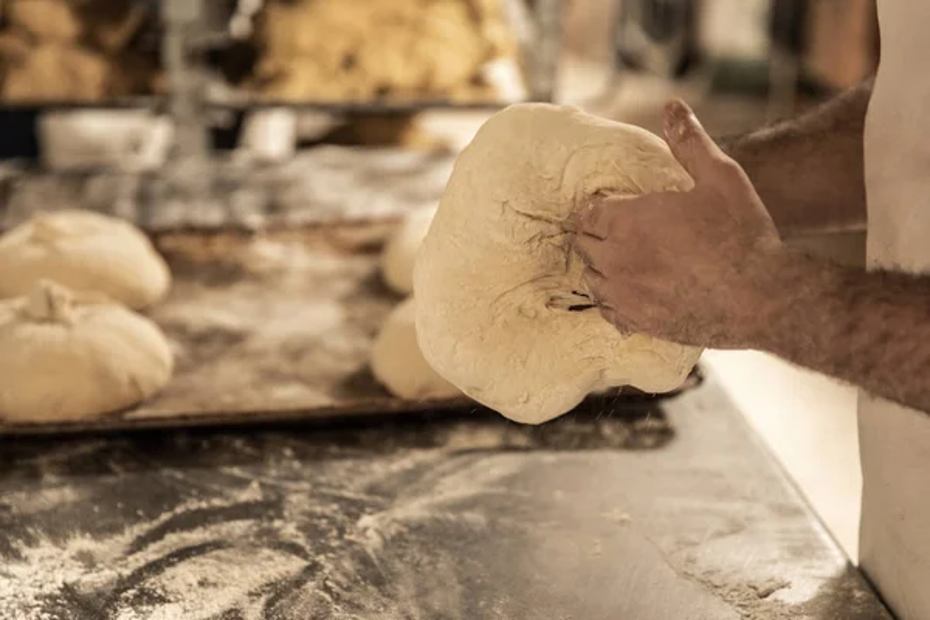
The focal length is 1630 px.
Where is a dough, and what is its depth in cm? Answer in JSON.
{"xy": [532, 265], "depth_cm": 134.6}
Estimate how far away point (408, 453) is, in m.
1.572
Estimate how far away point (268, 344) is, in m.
1.795
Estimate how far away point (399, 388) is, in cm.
169.0
